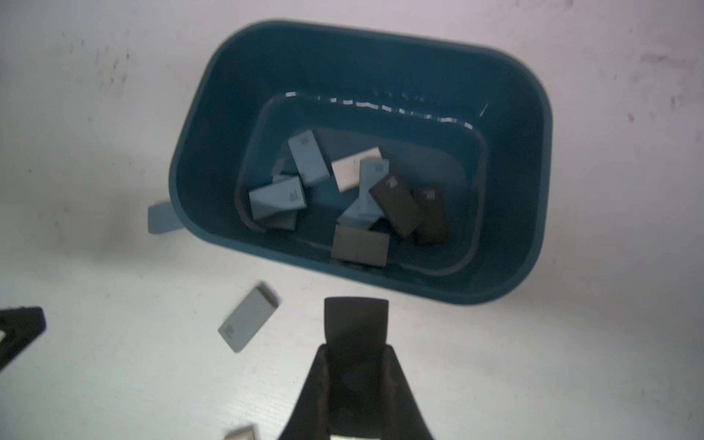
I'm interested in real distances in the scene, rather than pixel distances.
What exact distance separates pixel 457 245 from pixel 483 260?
0.075 feet

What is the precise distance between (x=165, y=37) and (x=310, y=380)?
0.375 meters

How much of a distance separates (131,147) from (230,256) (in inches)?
6.23

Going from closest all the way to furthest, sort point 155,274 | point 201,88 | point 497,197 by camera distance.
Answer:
point 201,88, point 497,197, point 155,274

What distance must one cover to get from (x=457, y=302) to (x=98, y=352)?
30.1 centimetres

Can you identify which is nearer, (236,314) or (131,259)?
(236,314)

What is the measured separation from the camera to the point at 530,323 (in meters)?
0.194

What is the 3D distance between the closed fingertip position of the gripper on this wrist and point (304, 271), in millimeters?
130

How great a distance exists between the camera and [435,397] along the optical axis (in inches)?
7.46

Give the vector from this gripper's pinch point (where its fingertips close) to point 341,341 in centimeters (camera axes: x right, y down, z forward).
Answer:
(-0.5, -1.0, -0.9)

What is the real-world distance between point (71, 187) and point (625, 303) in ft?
1.679

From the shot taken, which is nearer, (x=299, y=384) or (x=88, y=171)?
(x=299, y=384)

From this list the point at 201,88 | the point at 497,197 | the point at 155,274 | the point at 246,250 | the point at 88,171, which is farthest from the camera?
the point at 88,171

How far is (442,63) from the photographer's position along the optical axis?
0.190m

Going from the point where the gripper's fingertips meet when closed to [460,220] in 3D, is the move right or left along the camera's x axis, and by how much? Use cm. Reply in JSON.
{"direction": "right", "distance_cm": 9.1}

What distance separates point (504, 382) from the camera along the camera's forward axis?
0.616 ft

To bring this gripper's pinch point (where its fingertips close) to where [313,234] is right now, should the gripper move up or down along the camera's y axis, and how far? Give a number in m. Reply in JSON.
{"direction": "up", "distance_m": 0.037}

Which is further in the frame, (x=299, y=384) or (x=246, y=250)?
(x=299, y=384)

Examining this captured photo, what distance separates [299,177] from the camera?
0.226 m

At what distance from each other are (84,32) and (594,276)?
1.893ft

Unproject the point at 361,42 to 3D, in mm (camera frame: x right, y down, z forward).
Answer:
(5, -125, 188)

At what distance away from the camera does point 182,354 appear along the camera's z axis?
0.691ft

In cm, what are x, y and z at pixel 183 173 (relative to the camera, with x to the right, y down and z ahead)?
(-12.0, -2.9, 17.3)

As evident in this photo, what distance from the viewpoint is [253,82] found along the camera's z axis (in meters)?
0.218

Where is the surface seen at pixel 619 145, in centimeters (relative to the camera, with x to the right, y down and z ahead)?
(23.4, -6.0, 21.7)

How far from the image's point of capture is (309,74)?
0.740 ft

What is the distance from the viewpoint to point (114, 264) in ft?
0.758
